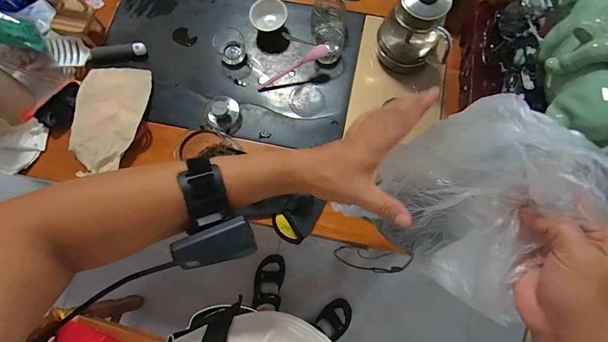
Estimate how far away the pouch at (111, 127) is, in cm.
66.9
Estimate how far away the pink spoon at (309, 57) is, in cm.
70.0
